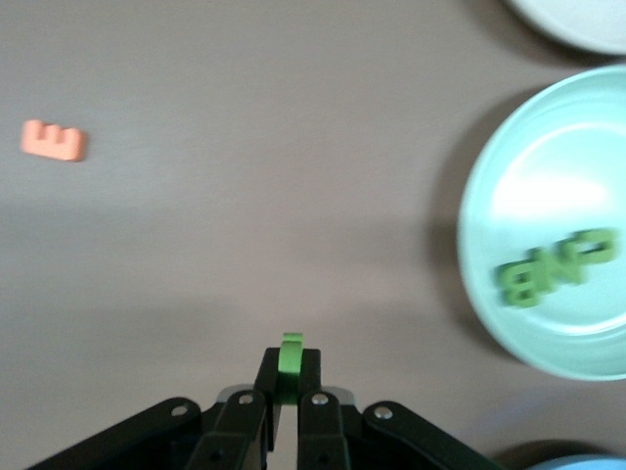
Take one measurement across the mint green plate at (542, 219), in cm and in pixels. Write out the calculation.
Actual span ~ 17.3 cm
Edge pixels: (542, 91), (542, 368)
Span in pixels = 368 - 91 = 277 px
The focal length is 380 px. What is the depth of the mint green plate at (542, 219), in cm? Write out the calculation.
Depth = focal length * actual span / span in pixels = 380 * 17.3 / 277 = 23.7 cm
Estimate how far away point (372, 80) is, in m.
0.25
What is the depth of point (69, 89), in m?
0.24
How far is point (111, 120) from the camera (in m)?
0.24
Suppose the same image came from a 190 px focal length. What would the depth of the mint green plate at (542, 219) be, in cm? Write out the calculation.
Depth = focal length * actual span / span in pixels = 190 * 17.3 / 277 = 11.9 cm
